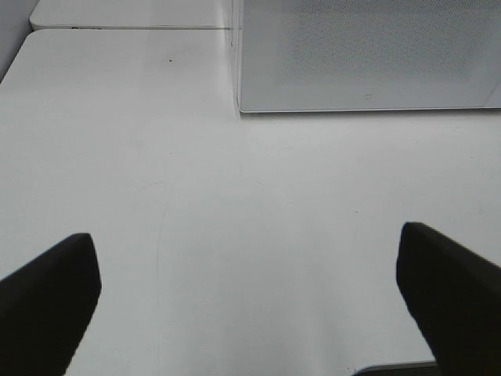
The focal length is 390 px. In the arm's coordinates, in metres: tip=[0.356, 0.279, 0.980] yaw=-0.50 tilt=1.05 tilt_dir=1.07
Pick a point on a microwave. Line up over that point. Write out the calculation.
Microwave: at (368, 55)
Where the gripper would land: below the picture
Error right in the picture ≈ 0.156 m
Error up in the picture ≈ 0.372 m
Picture right, in the arm's axes = (cos(yaw), sin(yaw)) = (cos(-0.50), sin(-0.50)) = (0.878, -0.479)
Picture up, in the arm's axes = (-sin(yaw), cos(yaw)) = (0.479, 0.878)
Move = error right × picture right + error up × picture up = 0.156 × (0.878, -0.479) + 0.372 × (0.479, 0.878) = (0.315, 0.252) m
Target = tip + move = (0.356, 0.279) + (0.315, 0.252) = (0.671, 0.531) m
Distance to move = √(0.315² + 0.252²) = 0.403 m
Lined up before the move (within 0.02 m)? 0.403 ≥ 0.02, so no
